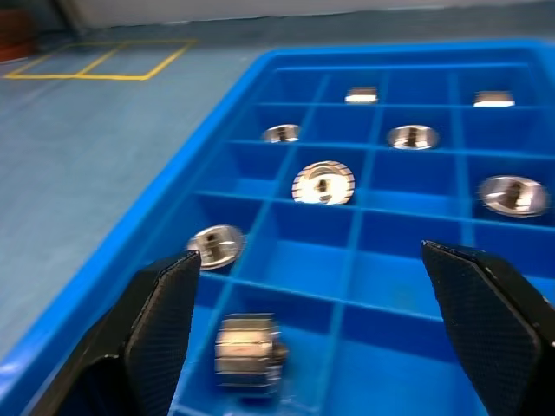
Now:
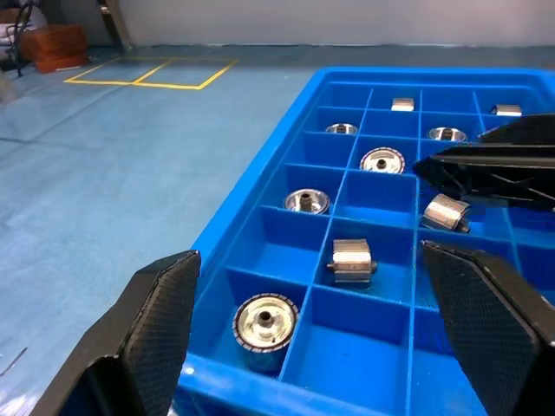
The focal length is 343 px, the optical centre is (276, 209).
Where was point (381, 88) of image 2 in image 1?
[337, 75]
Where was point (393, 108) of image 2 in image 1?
[349, 101]
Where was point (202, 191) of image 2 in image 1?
[116, 220]
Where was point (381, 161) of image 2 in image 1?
[322, 182]
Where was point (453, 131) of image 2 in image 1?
[424, 129]
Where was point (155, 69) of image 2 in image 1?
[104, 57]
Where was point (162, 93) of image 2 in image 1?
[104, 86]
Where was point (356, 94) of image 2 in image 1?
[305, 83]
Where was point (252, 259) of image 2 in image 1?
hidden
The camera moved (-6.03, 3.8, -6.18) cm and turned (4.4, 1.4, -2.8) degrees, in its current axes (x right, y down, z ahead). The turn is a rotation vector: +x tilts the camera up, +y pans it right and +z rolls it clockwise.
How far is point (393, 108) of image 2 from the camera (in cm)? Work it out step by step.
Same point in image 1: (349, 101)
Lens distortion: small
Without the rotation = (349, 101) rotated by (-4.4, -1.4, 2.8) degrees = (343, 133)
Disparity in x = 343 − 393 = -50 px
Pixels from centre = 343 − 276 = 67 px
Depth = (focal length × move right − pixels from centre × move ahead) / disparity = (343 × (-6.03) − 67 × (-6.18)) / (-50) = (-2068.29 − (-414.06)) / (-50) = -1654.23 / (-50) = 33.1 cm
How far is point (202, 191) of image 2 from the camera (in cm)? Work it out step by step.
Same point in image 1: (116, 220)
Lens distortion: small
Without the rotation = (116, 220) rotated by (-4.4, -1.4, 2.8) degrees = (104, 239)
Disparity in x = 104 − 202 = -98 px
Pixels from centre = 104 − 276 = -172 px
Depth = (focal length × move right − pixels from centre × move ahead) / disparity = (343 × (-6.03) − (-172) × (-6.18)) / (-98) = (-2068.29 − 1062.96) / (-98) = -3131.25 / (-98) = 32.0 cm
